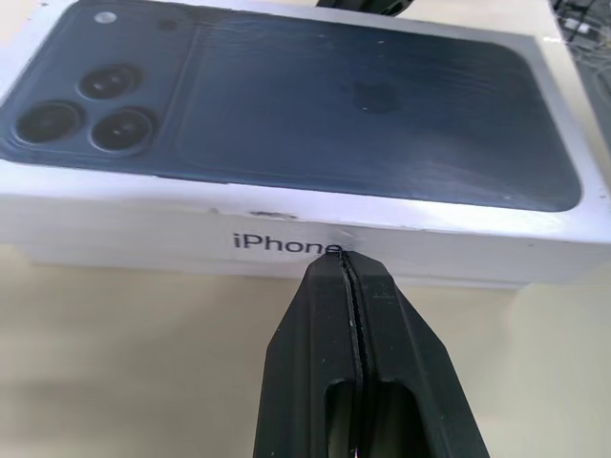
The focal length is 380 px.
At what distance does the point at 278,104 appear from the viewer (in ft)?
0.350

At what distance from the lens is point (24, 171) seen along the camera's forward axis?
0.292 ft

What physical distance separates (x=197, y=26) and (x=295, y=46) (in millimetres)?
33

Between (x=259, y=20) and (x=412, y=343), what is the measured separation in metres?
0.114

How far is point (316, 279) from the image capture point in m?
0.080

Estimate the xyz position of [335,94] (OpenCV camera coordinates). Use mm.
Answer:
(9, -40, 112)

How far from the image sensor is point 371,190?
95 mm

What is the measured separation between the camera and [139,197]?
8.8 cm

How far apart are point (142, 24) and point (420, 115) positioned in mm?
92

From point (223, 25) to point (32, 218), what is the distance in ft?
0.269

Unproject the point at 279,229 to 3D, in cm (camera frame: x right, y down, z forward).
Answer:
(-0.7, 0.0, 9.2)

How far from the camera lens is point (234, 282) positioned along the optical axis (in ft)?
0.396

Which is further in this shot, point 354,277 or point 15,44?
point 15,44

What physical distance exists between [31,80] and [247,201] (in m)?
0.073

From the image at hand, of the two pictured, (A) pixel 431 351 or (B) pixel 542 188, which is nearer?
(A) pixel 431 351

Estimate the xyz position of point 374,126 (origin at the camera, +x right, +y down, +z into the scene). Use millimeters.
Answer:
(19, -30, 107)

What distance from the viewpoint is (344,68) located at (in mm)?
118

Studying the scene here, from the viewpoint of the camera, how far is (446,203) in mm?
96

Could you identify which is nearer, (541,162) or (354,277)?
(354,277)

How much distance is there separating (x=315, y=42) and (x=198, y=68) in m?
0.040

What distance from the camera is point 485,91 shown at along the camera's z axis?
121 millimetres
